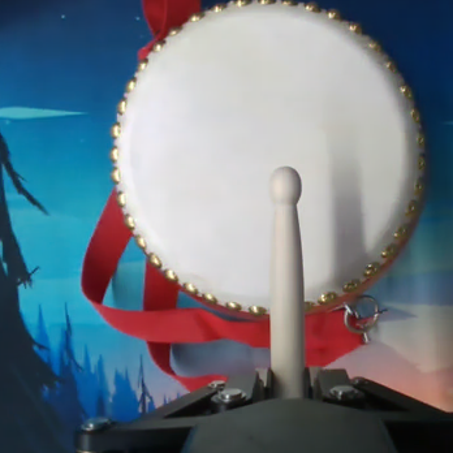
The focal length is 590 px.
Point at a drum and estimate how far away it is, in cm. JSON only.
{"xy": [266, 90], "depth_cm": 30.3}
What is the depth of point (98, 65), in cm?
42.7
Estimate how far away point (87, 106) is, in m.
0.43
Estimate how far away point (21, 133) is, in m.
0.43
